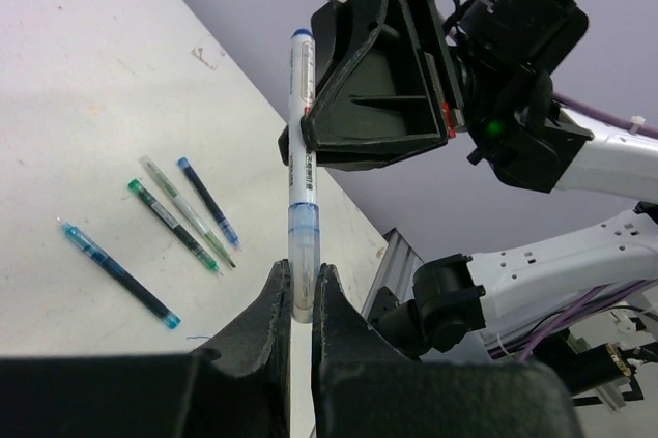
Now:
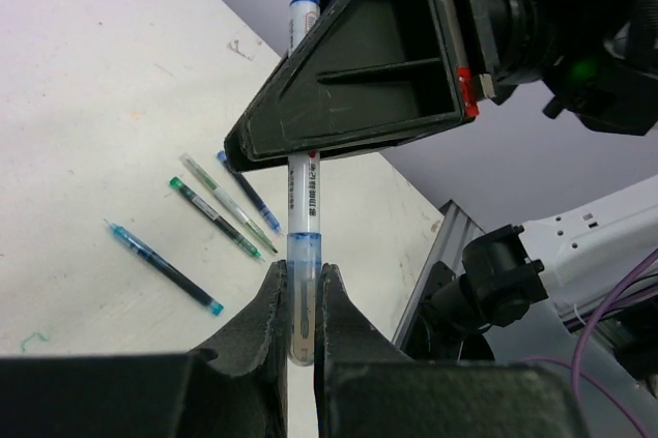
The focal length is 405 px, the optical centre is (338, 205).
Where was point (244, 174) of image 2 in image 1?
[203, 184]
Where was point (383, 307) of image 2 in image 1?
hidden
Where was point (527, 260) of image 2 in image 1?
[471, 285]
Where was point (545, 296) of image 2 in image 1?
[483, 324]
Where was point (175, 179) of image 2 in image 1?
[135, 182]
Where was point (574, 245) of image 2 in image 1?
[514, 276]
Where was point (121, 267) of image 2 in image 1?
[72, 271]
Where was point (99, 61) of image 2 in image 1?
[58, 47]
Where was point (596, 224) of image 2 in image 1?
[534, 260]
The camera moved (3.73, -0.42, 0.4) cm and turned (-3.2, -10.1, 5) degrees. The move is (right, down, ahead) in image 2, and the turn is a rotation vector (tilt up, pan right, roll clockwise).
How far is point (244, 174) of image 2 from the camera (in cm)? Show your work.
In image 1: (203, 184)
Lens distortion: small
Corrected for the turn = (203, 184) rotated by (3.2, 10.1, -5) degrees = (276, 171)
Disparity in x = 276 − 244 = 32 px
Pixels from centre = 276 − 338 = -62 px
Depth = (focal length × move right − pixels from centre × move ahead) / disparity = (405 × 3.73 − (-62) × 0.4) / 32 = (1510.65 − (-24.8)) / 32 = 1535.45 / 32 = 48.0 cm
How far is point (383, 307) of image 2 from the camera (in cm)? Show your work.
In image 1: hidden, so can't triangulate
Depth by eye ≈ 47.9 cm
